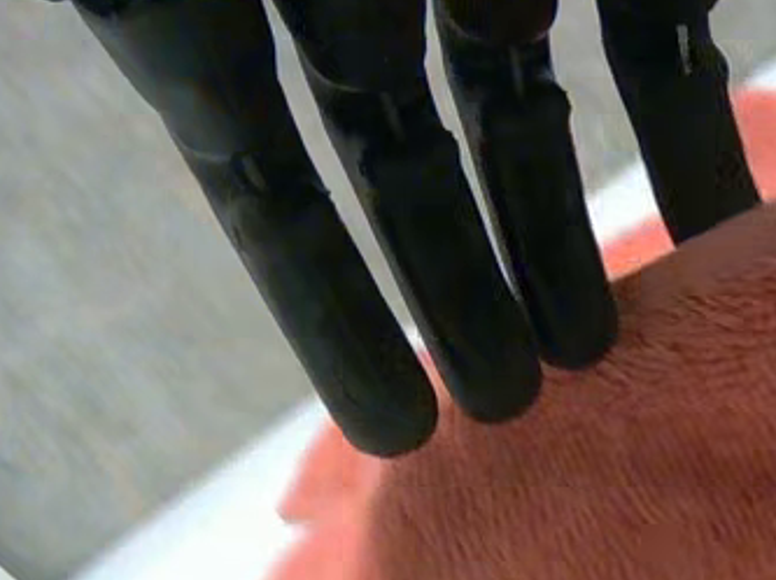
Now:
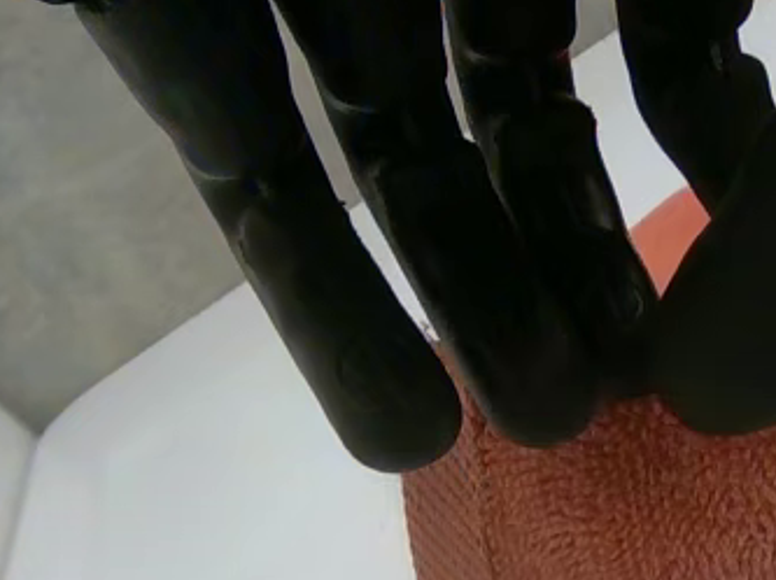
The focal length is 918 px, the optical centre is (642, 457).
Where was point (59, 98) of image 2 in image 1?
[79, 224]
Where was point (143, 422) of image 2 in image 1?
out of view
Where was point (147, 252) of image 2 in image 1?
[177, 389]
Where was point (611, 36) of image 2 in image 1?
hidden
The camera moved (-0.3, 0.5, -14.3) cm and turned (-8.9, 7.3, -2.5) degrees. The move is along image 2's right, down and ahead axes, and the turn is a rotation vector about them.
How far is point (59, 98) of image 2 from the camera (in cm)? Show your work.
Same point in image 1: (79, 224)
Lens distortion: too large to triangulate
Estimated depth ≈ 62.8 cm
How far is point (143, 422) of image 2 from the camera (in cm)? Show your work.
Same point in image 1: out of view, so can't triangulate
Estimated depth ≈ 60.5 cm
